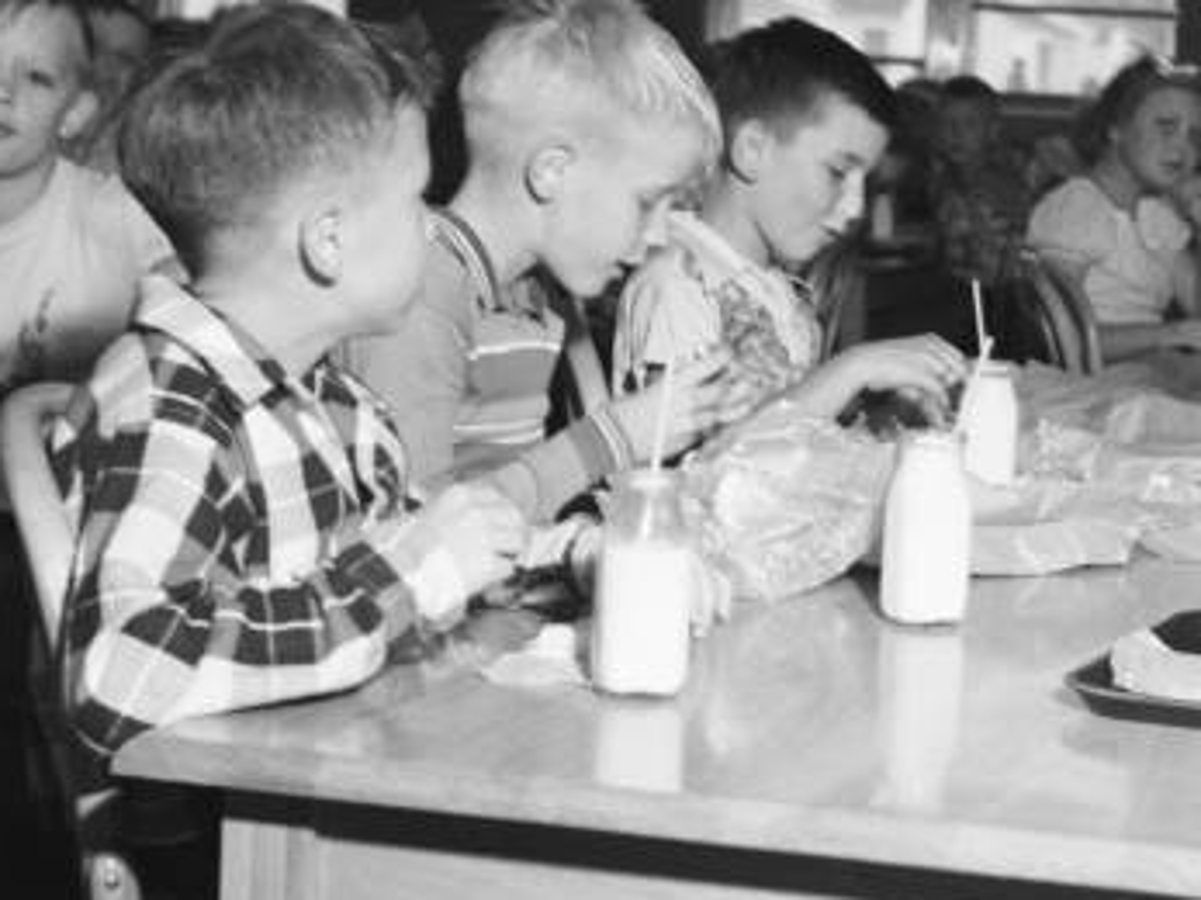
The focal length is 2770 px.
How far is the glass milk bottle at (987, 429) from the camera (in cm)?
258.0
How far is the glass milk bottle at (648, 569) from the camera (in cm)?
166.7
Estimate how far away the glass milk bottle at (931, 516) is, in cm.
199.9
